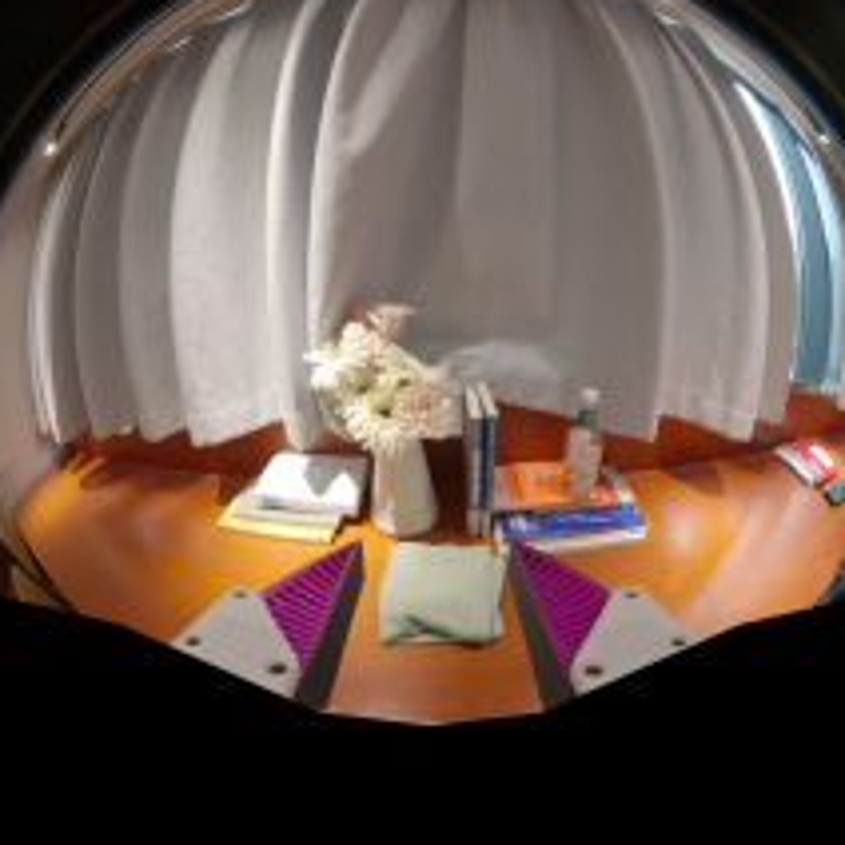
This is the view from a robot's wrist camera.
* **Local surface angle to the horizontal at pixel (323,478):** 8°
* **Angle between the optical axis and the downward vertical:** 65°
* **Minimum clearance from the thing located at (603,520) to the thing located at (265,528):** 0.296 m
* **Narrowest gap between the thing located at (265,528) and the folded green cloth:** 0.117 m
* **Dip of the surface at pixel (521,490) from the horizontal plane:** 2°
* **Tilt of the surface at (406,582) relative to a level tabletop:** 2°
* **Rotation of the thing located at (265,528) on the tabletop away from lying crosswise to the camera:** 5°
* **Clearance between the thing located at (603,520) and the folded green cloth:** 0.045 m
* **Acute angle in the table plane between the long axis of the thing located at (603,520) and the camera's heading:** 83°
